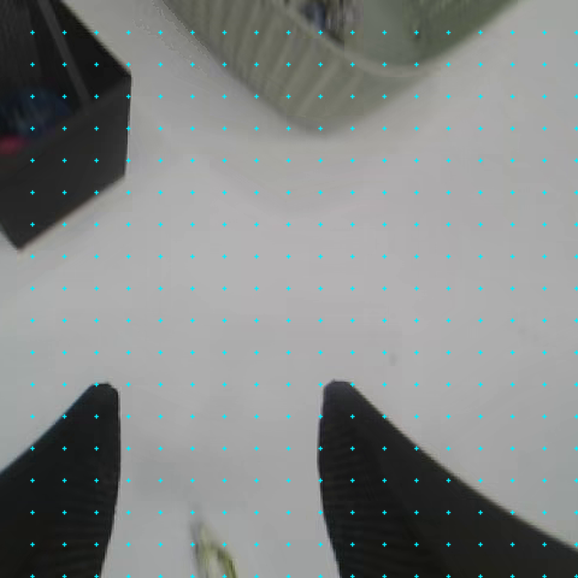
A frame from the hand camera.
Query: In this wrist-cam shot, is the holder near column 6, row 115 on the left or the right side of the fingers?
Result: left
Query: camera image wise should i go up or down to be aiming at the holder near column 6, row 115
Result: up
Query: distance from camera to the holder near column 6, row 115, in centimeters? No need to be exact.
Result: 28
